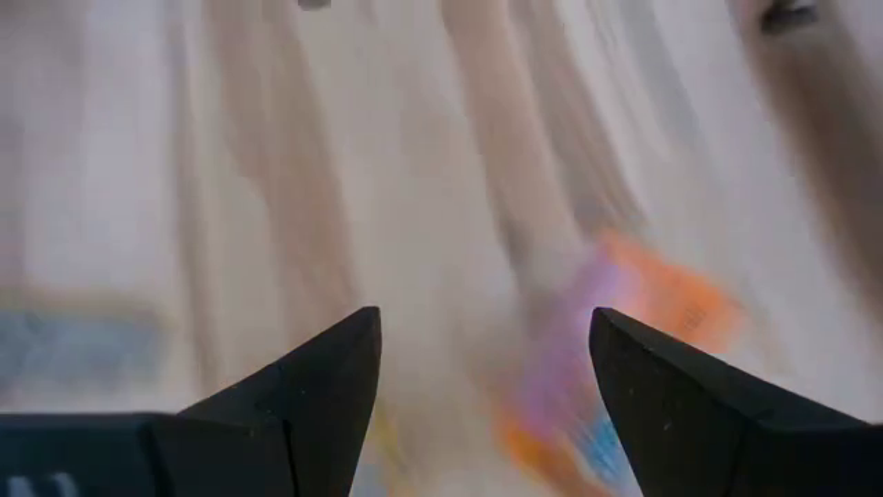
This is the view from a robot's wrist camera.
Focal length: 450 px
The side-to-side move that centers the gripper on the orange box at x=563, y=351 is 5.4 cm to the right.
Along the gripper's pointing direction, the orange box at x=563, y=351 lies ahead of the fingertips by 11.2 cm.
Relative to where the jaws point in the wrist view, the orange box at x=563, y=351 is 8.0 cm down.
